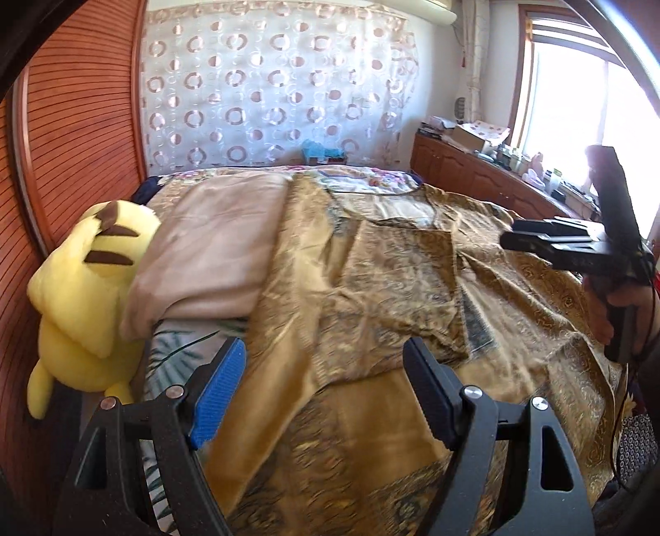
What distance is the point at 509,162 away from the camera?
1299 mm

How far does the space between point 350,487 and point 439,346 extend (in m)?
0.13

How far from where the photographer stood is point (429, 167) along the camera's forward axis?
1789 millimetres

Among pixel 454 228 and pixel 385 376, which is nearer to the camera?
pixel 385 376

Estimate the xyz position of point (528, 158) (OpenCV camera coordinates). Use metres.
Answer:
(1.372, -0.800, 1.157)

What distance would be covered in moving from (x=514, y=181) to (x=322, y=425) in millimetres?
1609

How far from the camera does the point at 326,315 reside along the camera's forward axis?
7.62 inches

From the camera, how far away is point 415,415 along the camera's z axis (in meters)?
0.14

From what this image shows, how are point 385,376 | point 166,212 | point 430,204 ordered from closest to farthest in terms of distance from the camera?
point 385,376
point 430,204
point 166,212

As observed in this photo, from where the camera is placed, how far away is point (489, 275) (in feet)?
0.84

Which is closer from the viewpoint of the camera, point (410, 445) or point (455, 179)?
point (410, 445)

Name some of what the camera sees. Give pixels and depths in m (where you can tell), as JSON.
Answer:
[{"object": "gold patterned garment", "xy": [371, 289], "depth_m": 0.224}, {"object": "wooden wardrobe", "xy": [78, 124]}, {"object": "folded pink blanket", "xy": [214, 248], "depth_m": 0.211}, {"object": "yellow plush toy", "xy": [82, 297]}, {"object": "cluttered cabinet", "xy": [474, 165], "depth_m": 1.365}]

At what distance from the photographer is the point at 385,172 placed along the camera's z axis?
1.33 meters

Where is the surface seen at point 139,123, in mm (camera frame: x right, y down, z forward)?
(-759, -640, 707)

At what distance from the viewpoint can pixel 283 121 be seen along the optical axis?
1587mm

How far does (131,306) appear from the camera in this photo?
179 millimetres

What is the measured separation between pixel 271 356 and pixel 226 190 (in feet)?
0.70

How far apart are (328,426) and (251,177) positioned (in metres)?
0.29
